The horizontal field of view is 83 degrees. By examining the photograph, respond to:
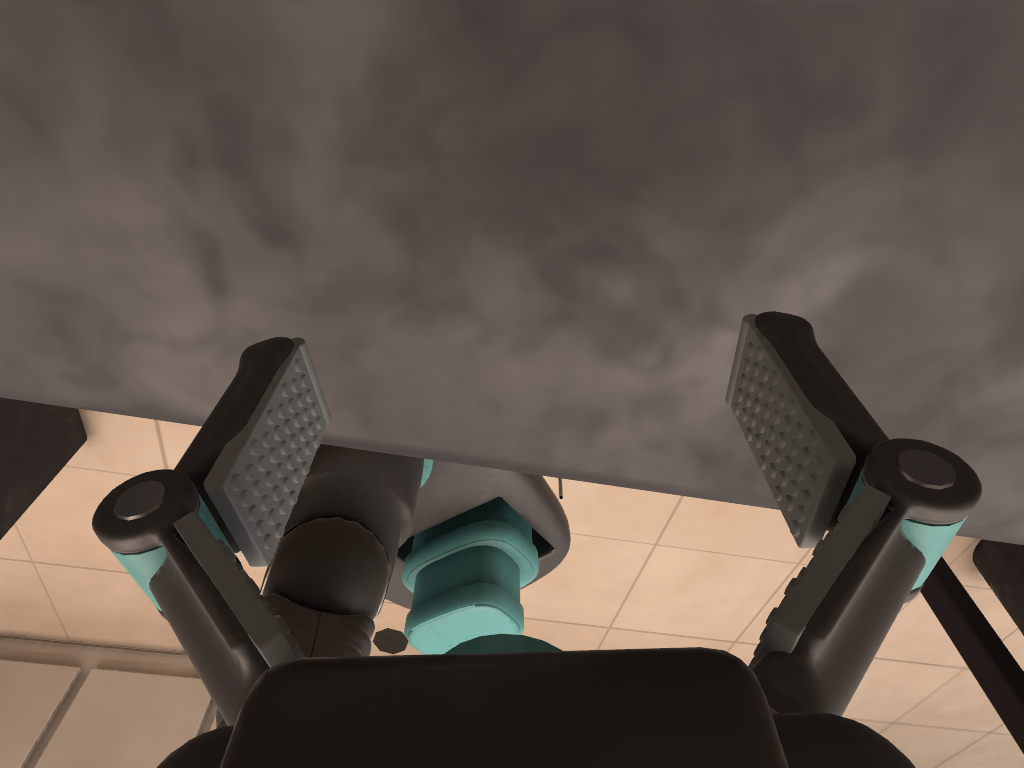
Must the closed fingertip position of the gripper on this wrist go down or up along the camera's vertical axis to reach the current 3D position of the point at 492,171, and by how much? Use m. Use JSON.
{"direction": "up", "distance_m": 0.052}

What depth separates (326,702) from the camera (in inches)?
1.32

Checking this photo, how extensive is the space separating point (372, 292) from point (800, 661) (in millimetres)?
142

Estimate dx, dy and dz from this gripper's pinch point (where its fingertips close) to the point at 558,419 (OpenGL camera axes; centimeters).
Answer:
(1.4, -1.6, -6.7)

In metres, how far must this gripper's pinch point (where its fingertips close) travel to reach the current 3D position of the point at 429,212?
0.055

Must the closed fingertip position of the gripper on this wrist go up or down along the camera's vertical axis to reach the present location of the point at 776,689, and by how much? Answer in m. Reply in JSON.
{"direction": "down", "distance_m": 0.038}

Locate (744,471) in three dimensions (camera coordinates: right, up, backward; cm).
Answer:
(8.7, -3.3, -21.8)

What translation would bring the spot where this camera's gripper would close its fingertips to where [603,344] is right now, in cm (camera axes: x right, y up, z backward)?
(2.6, 0.9, -4.8)

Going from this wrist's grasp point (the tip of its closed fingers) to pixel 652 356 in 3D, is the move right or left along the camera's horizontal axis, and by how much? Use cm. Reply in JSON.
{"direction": "right", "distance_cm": 4.3}

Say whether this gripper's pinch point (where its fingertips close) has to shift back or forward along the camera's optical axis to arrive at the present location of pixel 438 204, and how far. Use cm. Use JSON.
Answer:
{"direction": "forward", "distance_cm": 2.1}

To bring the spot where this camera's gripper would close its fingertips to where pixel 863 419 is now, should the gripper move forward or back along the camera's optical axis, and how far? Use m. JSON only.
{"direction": "back", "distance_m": 0.038}

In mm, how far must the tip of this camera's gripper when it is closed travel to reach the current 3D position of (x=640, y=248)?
56

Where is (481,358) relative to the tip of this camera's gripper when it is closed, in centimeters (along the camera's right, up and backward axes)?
(-1.2, 0.4, -5.1)

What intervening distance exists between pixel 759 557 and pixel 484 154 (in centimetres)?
162.1

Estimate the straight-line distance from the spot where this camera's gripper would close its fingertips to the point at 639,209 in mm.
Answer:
58

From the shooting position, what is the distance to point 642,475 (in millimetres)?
220

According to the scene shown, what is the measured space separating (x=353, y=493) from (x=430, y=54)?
0.549 meters

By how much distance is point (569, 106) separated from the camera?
14.3cm

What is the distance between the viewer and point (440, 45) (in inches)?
5.32

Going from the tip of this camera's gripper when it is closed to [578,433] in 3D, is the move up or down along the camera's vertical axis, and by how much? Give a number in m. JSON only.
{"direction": "down", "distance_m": 0.022}
